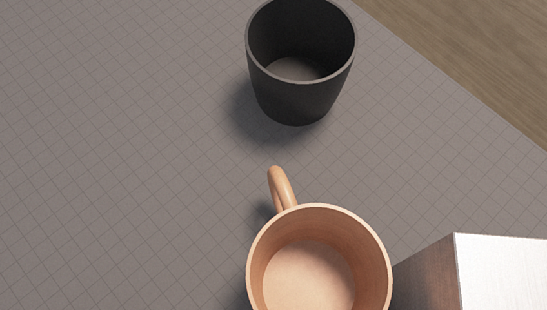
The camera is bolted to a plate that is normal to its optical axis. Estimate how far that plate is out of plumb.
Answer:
66°
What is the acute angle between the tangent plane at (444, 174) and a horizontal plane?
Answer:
0°
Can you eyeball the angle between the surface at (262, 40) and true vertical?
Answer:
4°
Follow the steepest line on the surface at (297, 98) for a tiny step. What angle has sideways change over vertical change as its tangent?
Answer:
3°
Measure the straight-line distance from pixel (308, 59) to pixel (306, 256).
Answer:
173 mm
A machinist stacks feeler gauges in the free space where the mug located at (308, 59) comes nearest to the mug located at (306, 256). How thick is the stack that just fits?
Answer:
50 mm
